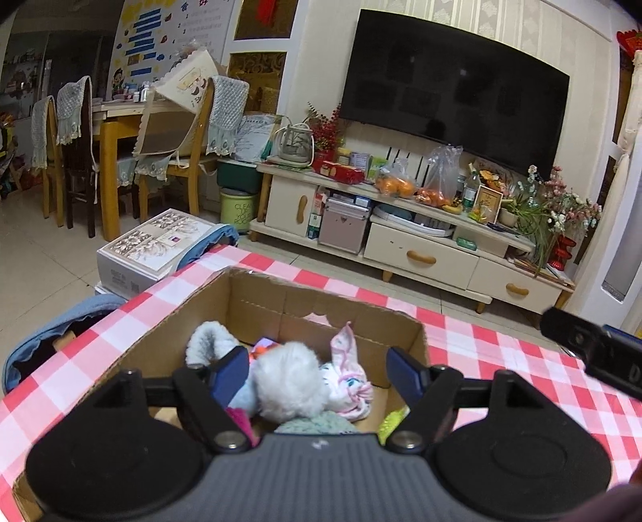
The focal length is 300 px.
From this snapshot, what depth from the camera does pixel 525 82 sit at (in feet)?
3.172

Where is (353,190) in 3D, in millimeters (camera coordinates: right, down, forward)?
(150, -398, 1278)

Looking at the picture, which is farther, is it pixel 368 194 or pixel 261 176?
pixel 261 176

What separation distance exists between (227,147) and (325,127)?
520 millimetres

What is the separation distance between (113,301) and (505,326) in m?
1.527

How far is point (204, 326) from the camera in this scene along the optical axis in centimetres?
26.2

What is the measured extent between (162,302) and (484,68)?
1.612 meters

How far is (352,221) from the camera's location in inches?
51.95

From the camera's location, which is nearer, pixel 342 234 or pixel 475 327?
pixel 475 327

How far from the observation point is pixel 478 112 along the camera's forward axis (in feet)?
3.742

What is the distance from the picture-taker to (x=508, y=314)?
1.365 meters

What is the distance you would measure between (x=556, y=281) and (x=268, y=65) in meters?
1.935

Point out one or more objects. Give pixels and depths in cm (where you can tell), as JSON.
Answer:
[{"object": "white printed carton", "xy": [153, 245], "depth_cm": 50.6}, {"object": "TV stand", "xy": [421, 241], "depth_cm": 126.8}, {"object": "grey-green knit", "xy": [317, 424], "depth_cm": 21.1}, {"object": "white patterned cloth", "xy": [349, 382], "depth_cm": 26.3}, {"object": "open cardboard box", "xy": [329, 305], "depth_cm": 29.3}, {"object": "blue-rimmed bag", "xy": [52, 333]}]

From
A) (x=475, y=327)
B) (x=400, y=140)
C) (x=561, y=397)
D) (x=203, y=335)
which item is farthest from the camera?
(x=400, y=140)

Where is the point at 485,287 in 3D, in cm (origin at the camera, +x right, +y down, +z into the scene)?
(77.8, 2.8, 125.8)

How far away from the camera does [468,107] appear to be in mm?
1147

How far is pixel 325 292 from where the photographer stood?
0.289m

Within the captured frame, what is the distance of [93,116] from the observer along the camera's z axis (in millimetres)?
980
